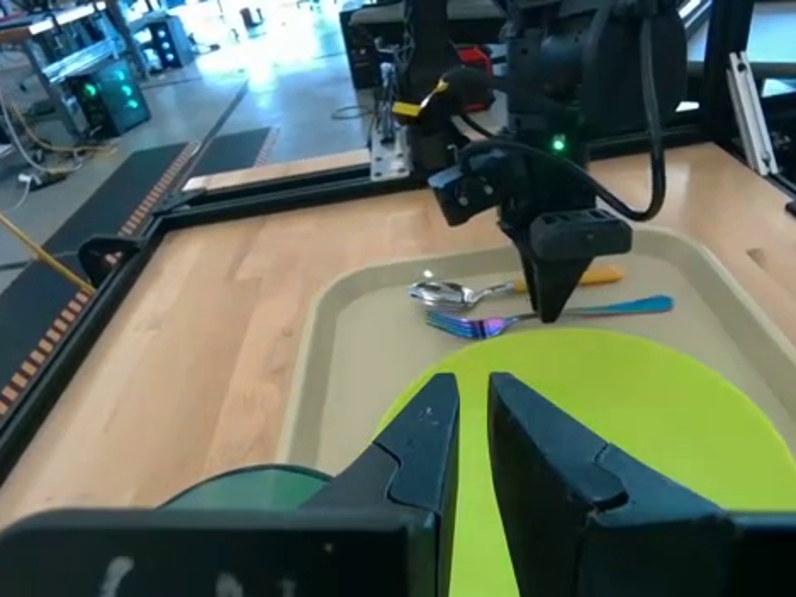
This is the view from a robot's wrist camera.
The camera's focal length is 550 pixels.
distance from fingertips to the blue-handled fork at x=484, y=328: 36.3 centimetres
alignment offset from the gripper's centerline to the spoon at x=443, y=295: right by 0.7 centimetres, down by 10.6 centimetres
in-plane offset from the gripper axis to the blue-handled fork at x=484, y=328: right by 4.0 centimetres, down by 11.9 centimetres
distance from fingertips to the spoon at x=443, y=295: 40.3 centimetres
